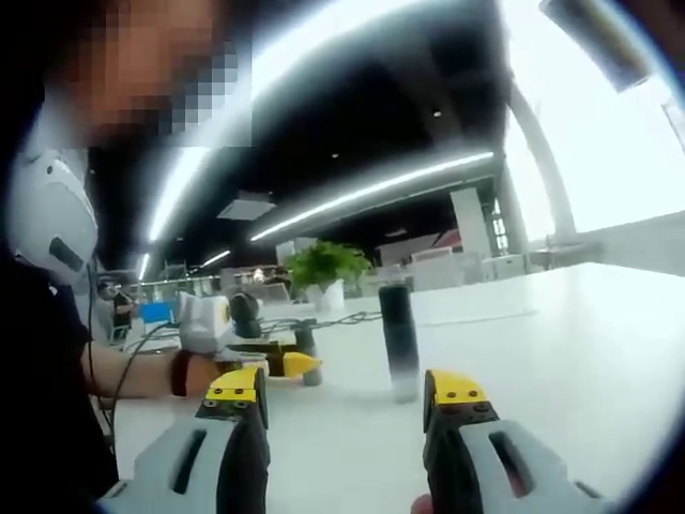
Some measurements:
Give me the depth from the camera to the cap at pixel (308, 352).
27.3 cm
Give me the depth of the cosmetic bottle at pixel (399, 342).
20.3 cm
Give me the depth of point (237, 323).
58.3 cm
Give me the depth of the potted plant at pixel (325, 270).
91.0 cm
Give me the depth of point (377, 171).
364.7 cm
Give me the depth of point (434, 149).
311.2 cm
